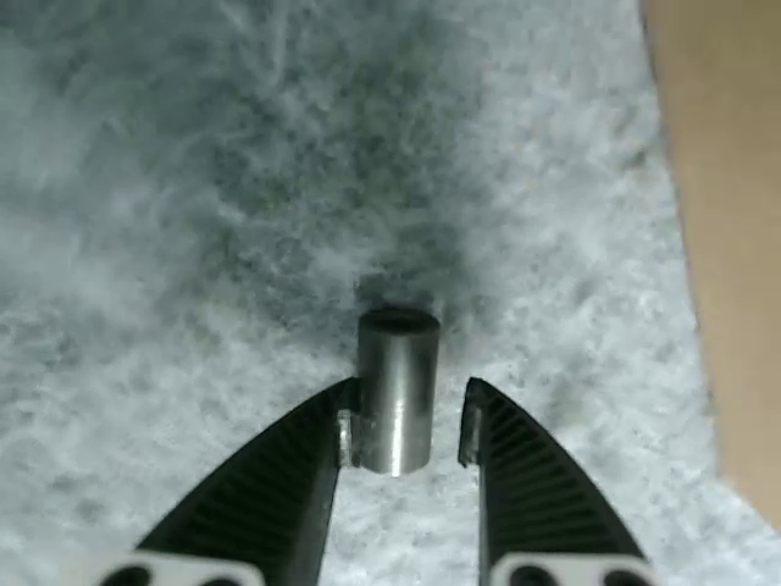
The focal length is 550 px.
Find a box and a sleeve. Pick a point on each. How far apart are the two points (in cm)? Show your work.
Box: at (721, 244), depth ≈ 11.7 cm
Sleeve: at (397, 366), depth ≈ 11.3 cm
Offset in the image plane ≈ 7.3 cm
Depth offset = 11.7 - 11.3 = 0.4 cm
Distance = √(offset in the image plane² + depth offset²) = √(7.3² + 0.4²) = 7.3 cm
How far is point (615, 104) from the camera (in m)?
0.120
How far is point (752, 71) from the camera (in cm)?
9.1
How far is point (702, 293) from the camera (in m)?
0.132
